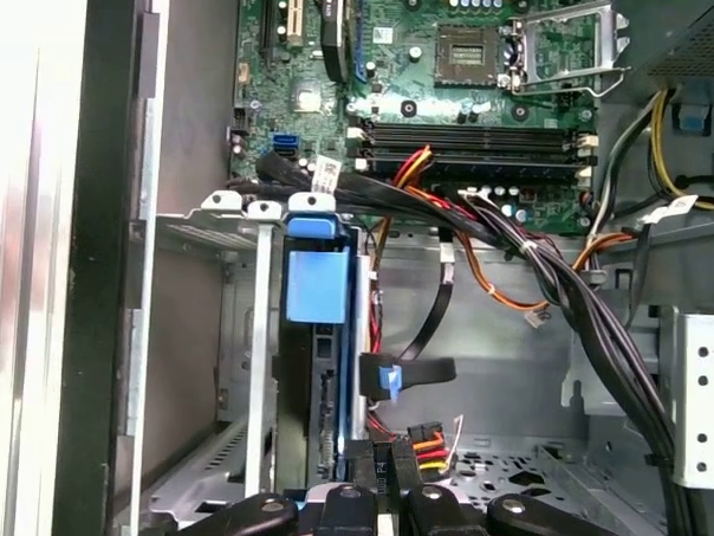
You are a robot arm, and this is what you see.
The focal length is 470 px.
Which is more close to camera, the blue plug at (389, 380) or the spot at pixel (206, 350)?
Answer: The blue plug at (389, 380) is in front.
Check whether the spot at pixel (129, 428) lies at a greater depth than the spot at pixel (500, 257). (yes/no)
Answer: No
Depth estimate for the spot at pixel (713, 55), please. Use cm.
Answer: Somewhere near 26.1 centimeters.
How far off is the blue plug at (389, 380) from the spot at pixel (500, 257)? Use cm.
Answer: Straight line: 20.3 centimeters.
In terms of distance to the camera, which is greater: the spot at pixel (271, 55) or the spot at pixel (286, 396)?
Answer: The spot at pixel (271, 55) is further away.
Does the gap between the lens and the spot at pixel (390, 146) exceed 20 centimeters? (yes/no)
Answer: Yes
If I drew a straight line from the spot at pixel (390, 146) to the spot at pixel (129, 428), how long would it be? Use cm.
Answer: Close to 22.5 centimeters.
